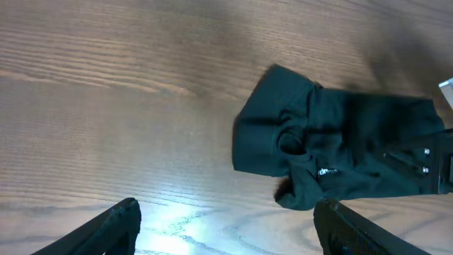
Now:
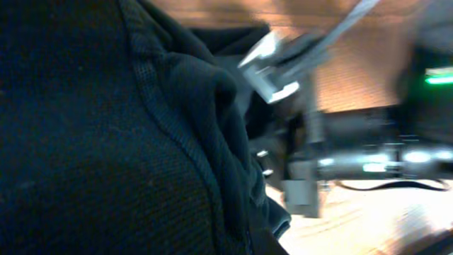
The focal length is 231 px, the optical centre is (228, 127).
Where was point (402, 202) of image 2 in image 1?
out of view
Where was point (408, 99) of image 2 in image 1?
moved
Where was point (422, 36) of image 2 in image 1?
moved
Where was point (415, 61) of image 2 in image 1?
moved
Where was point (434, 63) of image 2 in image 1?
moved
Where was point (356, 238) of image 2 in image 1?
out of view
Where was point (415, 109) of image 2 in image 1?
moved
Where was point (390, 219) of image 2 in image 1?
out of view
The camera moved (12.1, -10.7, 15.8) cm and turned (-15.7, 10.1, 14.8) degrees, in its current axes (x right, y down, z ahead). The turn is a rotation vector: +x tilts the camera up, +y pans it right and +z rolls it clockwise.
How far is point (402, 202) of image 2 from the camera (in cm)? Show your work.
Same point in image 1: out of view, so can't triangulate
Depth by eye ≈ 38.5 cm
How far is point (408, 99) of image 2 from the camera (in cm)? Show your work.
Same point in image 1: it moved, so can't triangulate
Depth by eye ≈ 12.7 cm
